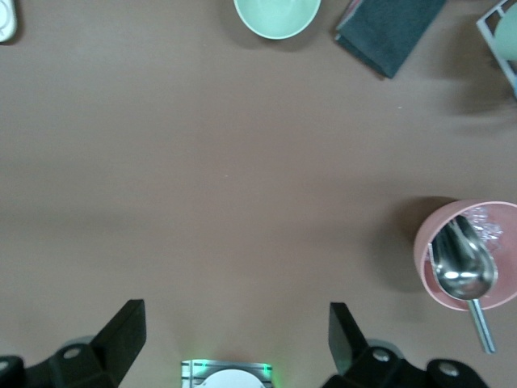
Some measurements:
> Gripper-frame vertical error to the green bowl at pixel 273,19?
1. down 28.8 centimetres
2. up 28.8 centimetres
2.
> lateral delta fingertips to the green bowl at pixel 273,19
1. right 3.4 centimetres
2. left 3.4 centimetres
1.
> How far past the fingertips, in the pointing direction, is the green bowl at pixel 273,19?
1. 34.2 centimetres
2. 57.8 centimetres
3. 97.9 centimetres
1.
